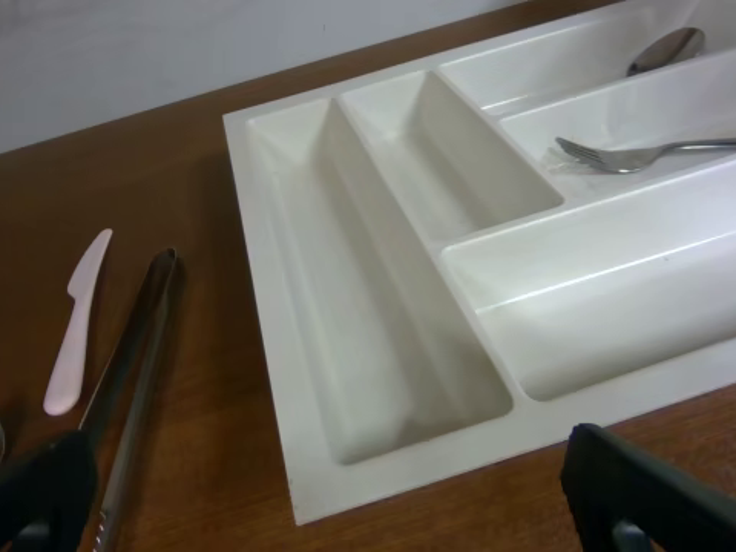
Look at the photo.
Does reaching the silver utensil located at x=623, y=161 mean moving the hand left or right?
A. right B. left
A
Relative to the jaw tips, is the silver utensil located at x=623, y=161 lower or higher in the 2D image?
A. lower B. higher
B
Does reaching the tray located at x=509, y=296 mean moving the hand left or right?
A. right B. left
A
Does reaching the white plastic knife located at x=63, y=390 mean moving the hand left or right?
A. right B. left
B
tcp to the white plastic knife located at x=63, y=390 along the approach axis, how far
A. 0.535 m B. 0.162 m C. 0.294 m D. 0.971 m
B
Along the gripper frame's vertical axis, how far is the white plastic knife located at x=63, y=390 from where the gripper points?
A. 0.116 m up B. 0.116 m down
B
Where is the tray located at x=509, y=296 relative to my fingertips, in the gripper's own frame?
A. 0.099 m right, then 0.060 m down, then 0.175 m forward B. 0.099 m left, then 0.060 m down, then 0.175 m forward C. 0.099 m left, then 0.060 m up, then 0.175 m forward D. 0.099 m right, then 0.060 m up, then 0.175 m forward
A
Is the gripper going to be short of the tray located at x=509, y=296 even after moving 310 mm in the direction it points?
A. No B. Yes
A
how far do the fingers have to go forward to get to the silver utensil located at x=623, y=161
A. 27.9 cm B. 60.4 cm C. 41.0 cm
A
